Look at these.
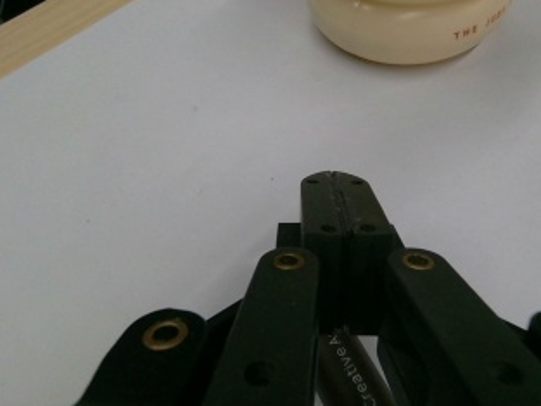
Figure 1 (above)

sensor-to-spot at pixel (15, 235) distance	17 centimetres
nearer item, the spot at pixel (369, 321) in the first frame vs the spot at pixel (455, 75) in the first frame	the spot at pixel (369, 321) in the first frame
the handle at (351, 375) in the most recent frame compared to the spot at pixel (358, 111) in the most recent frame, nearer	the handle at (351, 375) in the most recent frame
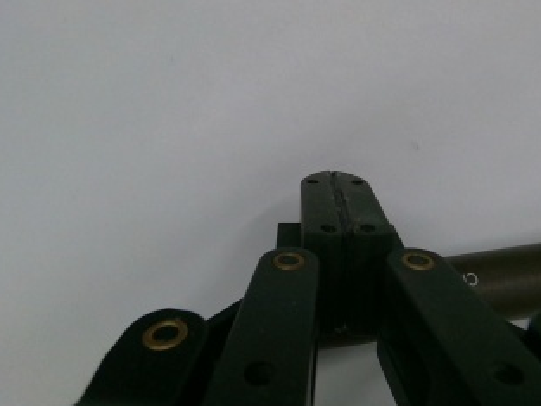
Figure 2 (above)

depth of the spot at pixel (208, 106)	15 centimetres
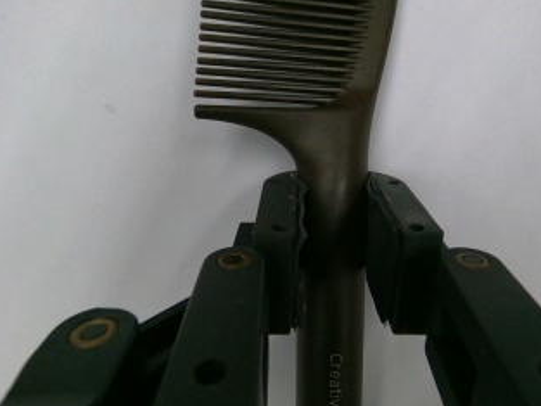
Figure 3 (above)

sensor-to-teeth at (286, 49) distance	9 centimetres
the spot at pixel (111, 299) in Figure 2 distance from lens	12 centimetres
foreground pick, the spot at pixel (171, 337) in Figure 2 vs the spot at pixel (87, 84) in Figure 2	the spot at pixel (171, 337) in Figure 2
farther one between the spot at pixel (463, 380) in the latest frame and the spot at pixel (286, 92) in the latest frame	the spot at pixel (286, 92) in the latest frame
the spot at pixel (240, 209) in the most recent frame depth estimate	11 centimetres
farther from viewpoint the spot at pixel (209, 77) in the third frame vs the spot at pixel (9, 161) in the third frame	the spot at pixel (9, 161) in the third frame
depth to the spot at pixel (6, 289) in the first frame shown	15 centimetres
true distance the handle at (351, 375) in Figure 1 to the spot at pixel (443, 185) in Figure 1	9 centimetres
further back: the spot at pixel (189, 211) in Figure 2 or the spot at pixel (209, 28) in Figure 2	the spot at pixel (209, 28) in Figure 2
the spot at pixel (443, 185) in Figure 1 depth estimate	15 centimetres
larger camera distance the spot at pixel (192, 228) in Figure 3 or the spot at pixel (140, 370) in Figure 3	the spot at pixel (192, 228) in Figure 3
